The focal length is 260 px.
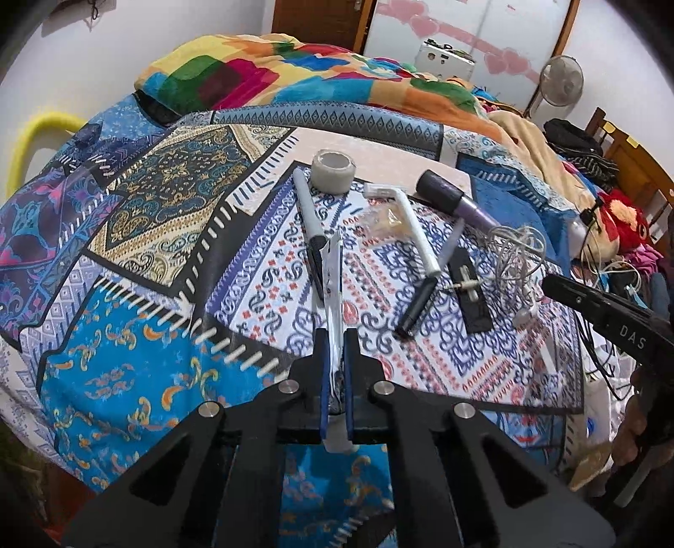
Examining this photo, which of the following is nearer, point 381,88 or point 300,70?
point 381,88

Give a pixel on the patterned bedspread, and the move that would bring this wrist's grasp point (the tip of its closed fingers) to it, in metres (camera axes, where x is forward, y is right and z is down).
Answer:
[139,235], offset (0.026, -0.153, -0.063)

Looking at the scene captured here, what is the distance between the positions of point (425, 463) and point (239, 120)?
1.560 feet

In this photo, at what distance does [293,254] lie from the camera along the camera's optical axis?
0.541 ft

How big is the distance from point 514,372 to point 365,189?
18.7 centimetres

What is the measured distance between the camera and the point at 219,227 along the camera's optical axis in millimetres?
164

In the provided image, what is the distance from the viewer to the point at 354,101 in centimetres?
32.2

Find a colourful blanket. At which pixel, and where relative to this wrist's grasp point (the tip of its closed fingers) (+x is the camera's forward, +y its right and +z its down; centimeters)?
(294, 76), offset (26.1, -8.4, -41.5)

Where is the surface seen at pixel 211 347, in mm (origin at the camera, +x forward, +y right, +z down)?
(119, -65, 39)

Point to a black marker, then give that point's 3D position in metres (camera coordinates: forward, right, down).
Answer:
[310, 227], at (0.174, -0.019, -0.030)

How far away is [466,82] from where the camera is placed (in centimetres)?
77.7

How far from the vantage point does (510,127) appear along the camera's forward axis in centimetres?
43.3

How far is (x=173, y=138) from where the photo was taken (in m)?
0.244

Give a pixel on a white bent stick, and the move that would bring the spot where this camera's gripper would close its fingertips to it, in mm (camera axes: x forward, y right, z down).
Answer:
(414, 227), offset (40, 53, -65)

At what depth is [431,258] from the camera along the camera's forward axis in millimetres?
156

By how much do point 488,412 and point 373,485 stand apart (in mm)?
83

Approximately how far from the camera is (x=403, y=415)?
0.064 metres

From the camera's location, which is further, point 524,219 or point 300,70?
point 300,70

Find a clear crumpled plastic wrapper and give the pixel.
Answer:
(381, 218)

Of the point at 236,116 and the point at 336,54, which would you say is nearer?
the point at 236,116

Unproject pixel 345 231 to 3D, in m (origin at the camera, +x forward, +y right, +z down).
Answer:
(0.184, 0.005, -0.029)

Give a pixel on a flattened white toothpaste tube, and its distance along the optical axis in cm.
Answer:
[334,274], 14.3 cm

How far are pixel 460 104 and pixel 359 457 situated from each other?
1.617 feet
